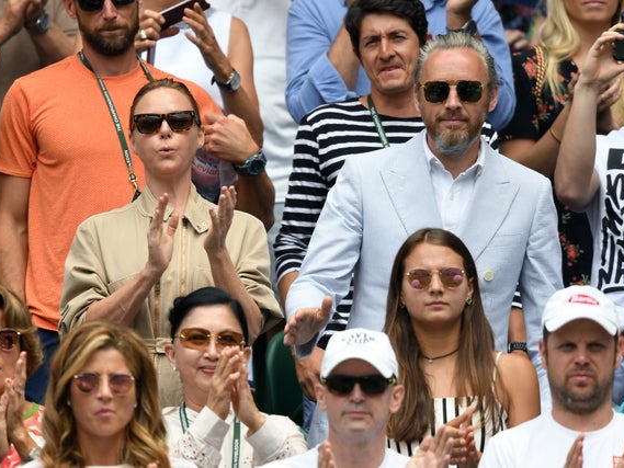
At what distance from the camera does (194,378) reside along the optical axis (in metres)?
14.3

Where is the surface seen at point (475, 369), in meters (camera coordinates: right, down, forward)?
(0.66, 0.55, 13.95)

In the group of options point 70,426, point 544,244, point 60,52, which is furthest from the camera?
point 60,52

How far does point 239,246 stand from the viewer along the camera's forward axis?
1553 cm

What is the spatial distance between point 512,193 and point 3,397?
2744mm

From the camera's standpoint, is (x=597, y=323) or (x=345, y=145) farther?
(x=345, y=145)

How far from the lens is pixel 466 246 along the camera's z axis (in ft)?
48.8

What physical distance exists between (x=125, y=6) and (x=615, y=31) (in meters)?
2.41

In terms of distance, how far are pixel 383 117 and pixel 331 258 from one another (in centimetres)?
193

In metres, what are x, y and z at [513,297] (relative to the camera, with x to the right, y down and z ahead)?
(0.90, 0.28, 15.55)

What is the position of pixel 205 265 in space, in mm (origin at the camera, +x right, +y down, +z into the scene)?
(-467, 140, 15267)

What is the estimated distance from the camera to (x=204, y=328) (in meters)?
14.3

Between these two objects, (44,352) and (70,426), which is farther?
(44,352)

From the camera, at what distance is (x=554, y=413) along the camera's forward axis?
42.8ft

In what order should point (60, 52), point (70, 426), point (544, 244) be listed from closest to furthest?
point (70, 426)
point (544, 244)
point (60, 52)

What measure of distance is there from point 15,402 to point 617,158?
14.5ft

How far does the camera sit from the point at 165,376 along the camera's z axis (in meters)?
14.9

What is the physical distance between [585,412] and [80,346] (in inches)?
74.4

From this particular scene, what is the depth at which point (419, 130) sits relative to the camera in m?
16.5

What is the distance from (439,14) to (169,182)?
142 inches

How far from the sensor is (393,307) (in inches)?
563

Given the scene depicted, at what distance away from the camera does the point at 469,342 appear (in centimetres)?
1408

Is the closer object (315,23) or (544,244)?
(544,244)
